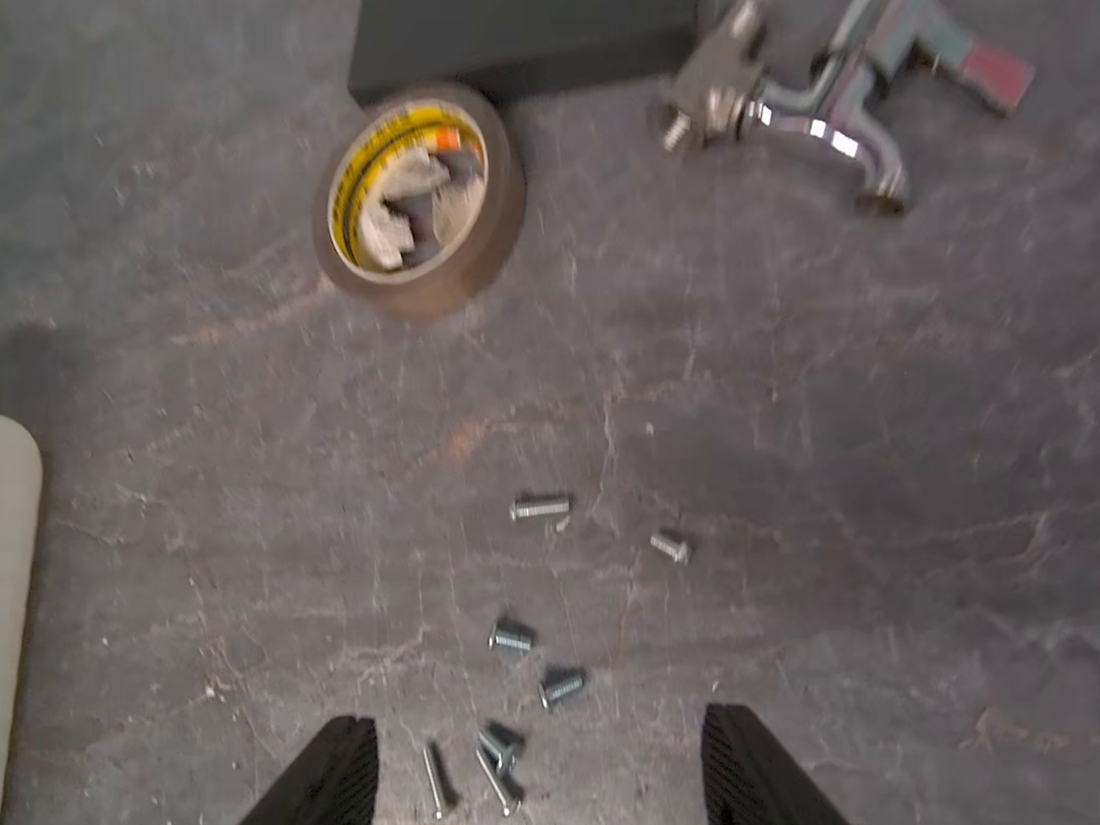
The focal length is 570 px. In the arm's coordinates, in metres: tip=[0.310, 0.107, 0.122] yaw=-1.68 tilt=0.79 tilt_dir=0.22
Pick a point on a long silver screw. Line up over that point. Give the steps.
Long silver screw: at (440, 798)
Going straight down, the gripper lands at: (640, 679)
Offset right in the image ≈ -0.076 m
Offset up in the image ≈ -0.042 m
Image right, in the arm's axes = (cos(yaw), sin(yaw)) = (cos(-1.68), sin(-1.68)) = (-0.109, -0.994)
Image up, in the arm's axes = (-sin(yaw), cos(yaw)) = (0.994, -0.109)
Move = offset right * image right + offset up * image up = -0.076 * (-0.109, -0.994) + (-0.042) * (0.994, -0.109) = (-0.033, 0.080) m
New position = tip + move = (0.310, 0.107) + (-0.033, 0.080) = (0.277, 0.187) m
Distance to move = sqrt((-0.033)^2 + 0.080^2) = 0.087 m
Already lined up (within 0.02 m)? 0.087 >= 0.02, so no
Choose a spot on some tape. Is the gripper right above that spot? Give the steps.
Tape: at (440, 118)
Going straight down, the gripper lands at: (640, 679)
Offset right in the image ≈ -0.081 m
Offset up in the image ≈ 0.225 m
Image right, in the arm's axes = (cos(yaw), sin(yaw)) = (cos(-1.68), sin(-1.68)) = (-0.109, -0.994)
Image up, in the arm's axes = (-sin(yaw), cos(yaw)) = (0.994, -0.109)
Move = offset right * image right + offset up * image up = -0.081 * (-0.109, -0.994) + 0.225 * (0.994, -0.109) = (0.232, 0.056) m
New position = tip + move = (0.310, 0.107) + (0.232, 0.056) = (0.542, 0.163) m
Distance to move = sqrt(0.232^2 + 0.056^2) = 0.239 m
Lined up (within 0.02 m)? 0.239 >= 0.02, so no
